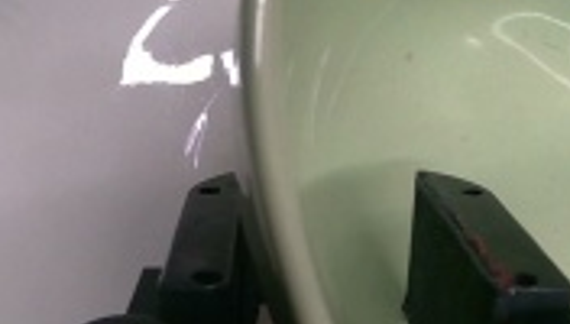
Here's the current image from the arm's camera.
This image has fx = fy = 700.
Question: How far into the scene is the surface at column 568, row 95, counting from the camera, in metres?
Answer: Around 0.115 m.

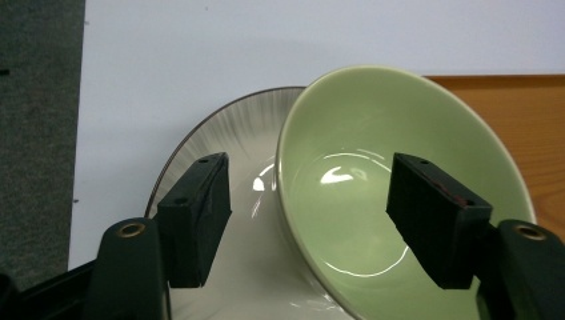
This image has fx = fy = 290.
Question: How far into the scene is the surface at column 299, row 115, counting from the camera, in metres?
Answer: Around 0.125 m.

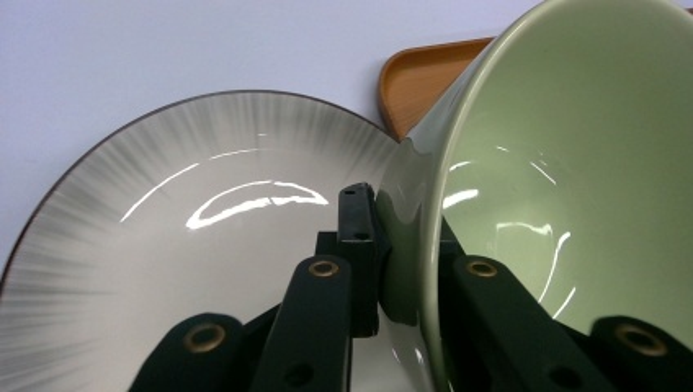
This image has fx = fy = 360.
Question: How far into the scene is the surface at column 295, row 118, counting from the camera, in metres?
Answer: Around 0.173 m.

